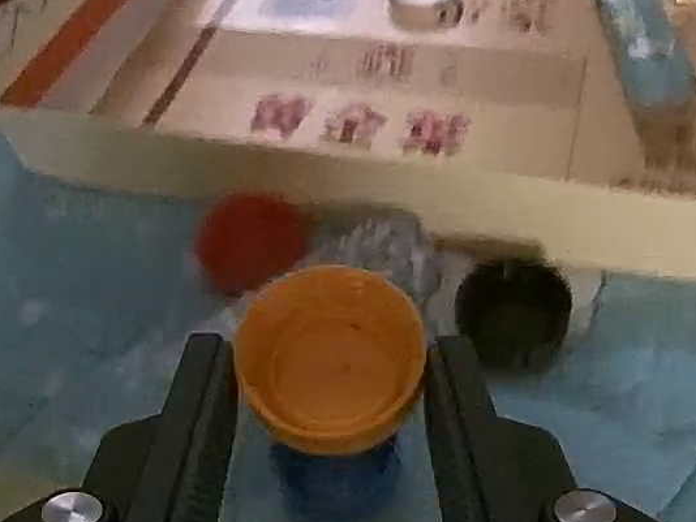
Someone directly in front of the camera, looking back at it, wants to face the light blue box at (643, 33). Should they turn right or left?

Left

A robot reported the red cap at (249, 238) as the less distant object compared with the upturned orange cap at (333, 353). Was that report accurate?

No

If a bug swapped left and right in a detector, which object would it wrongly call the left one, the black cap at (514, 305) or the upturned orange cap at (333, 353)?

The black cap

